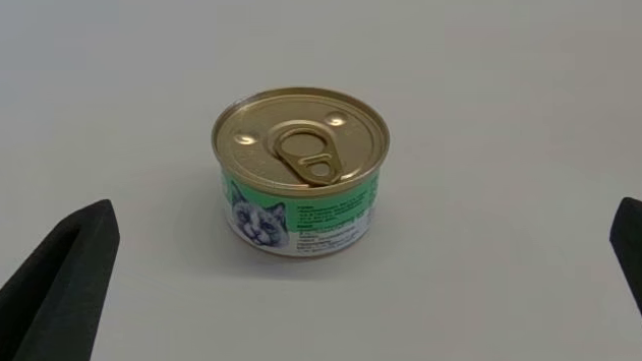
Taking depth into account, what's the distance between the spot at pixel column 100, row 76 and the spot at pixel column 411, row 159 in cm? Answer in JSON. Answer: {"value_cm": 16.9}
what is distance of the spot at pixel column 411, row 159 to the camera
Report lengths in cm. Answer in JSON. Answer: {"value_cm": 29.5}
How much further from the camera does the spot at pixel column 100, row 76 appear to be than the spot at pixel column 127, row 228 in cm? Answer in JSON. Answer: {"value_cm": 9.2}
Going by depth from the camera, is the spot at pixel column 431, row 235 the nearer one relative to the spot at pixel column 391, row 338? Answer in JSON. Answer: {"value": false}
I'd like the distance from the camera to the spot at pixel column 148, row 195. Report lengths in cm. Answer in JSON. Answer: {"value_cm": 27.1}
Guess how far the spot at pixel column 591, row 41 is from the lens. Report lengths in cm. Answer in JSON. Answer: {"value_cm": 39.2}
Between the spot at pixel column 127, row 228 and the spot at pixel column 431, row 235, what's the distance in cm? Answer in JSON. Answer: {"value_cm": 11.9}
